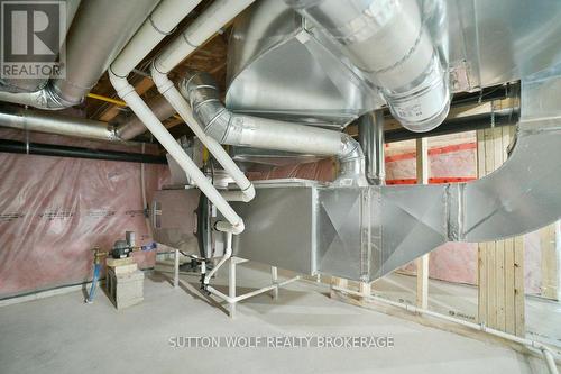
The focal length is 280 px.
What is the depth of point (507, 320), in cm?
189.1
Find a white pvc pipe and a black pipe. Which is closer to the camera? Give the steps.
White pvc pipe: at (176, 153), depth ≈ 155.6 cm
Black pipe: at (458, 125), depth ≈ 188.5 cm
Comparison: 155.6 < 188.5
Closer: white pvc pipe
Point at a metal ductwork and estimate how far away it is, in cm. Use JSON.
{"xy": [269, 131], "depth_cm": 146.5}
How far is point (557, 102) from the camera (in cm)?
106.3
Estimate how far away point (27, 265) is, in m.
2.564
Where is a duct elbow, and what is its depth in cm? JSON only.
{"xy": [208, 105], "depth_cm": 137.2}
